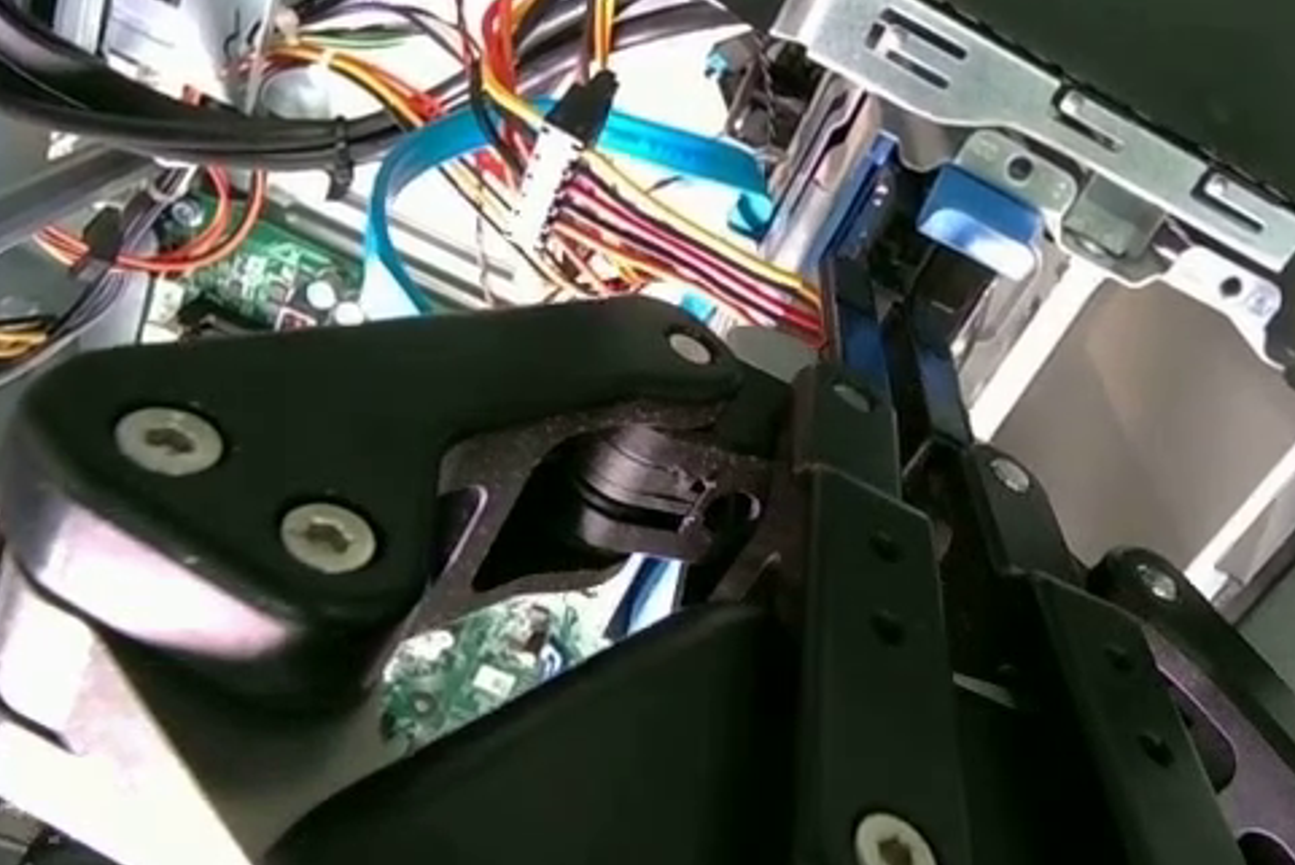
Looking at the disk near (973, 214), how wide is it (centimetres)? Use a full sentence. To fit around the disk near (973, 214), the fingers should spread 1.0 centimetres.
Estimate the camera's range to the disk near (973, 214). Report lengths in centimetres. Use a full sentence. Looking through the camera, the disk near (973, 214) is about 14.5 centimetres away.
